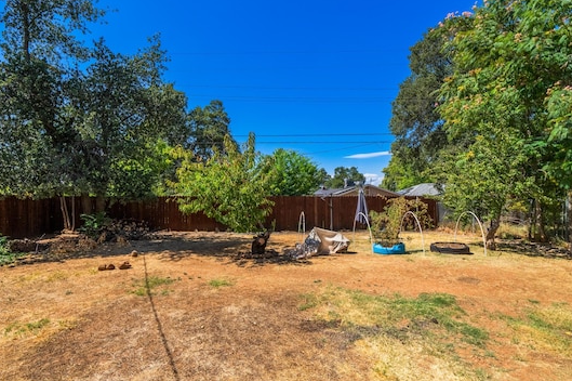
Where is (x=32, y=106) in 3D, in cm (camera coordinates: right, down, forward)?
(-683, -224, 881)

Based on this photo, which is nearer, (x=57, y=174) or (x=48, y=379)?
(x=48, y=379)

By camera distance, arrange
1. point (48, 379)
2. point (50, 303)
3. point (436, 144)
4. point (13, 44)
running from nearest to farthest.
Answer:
point (48, 379)
point (50, 303)
point (13, 44)
point (436, 144)

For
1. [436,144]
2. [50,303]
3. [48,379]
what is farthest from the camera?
[436,144]

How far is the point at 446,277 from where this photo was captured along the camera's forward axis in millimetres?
6137

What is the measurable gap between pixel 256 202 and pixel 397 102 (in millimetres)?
19212

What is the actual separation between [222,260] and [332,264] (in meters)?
2.66

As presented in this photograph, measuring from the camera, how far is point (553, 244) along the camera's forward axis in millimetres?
10227

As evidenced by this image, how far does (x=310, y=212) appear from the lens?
14.7 metres

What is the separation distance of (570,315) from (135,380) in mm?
4976

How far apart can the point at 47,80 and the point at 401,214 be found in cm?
1057

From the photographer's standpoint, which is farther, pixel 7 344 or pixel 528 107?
pixel 528 107

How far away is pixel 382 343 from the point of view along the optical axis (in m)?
3.23

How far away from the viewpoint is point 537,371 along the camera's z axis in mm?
2710

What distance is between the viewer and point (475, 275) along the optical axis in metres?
6.29

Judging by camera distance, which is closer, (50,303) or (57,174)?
(50,303)

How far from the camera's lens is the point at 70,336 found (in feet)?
11.2

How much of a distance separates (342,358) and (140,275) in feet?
15.3

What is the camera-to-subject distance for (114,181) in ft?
32.9

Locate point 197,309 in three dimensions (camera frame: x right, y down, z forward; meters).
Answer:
(-1.18, 1.58, 4.26)

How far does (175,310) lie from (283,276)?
7.97ft

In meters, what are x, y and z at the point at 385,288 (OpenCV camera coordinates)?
(1.63, 1.62, 5.38)

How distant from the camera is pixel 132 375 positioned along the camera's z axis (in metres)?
2.62
